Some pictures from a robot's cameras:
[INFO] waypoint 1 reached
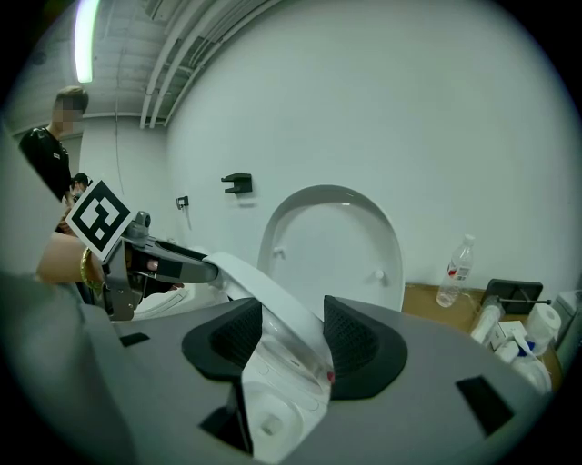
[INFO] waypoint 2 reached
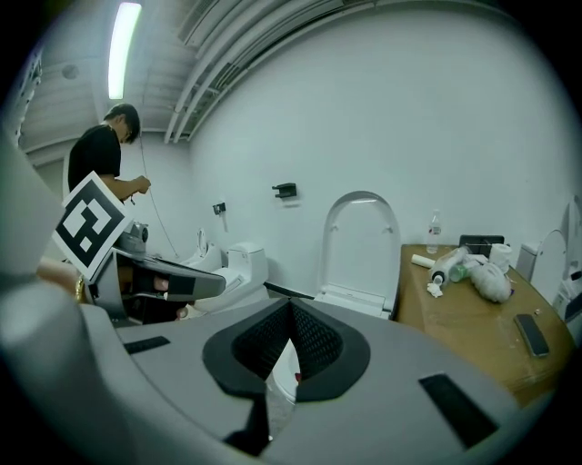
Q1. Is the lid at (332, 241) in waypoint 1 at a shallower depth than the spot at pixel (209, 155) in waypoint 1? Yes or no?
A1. yes

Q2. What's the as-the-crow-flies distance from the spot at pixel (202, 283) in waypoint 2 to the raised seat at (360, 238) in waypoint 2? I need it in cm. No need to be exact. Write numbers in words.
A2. sixty-four centimetres

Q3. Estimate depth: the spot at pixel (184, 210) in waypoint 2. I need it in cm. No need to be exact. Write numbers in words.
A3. two hundred eighteen centimetres

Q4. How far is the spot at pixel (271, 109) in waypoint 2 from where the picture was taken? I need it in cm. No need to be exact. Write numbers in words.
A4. ninety-seven centimetres

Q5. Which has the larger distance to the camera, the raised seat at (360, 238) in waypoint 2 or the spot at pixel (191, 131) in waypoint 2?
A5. the spot at pixel (191, 131) in waypoint 2

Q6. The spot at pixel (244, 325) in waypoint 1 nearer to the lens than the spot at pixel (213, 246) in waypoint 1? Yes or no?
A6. yes

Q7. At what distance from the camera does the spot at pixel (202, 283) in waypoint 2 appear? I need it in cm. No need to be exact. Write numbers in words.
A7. thirteen centimetres

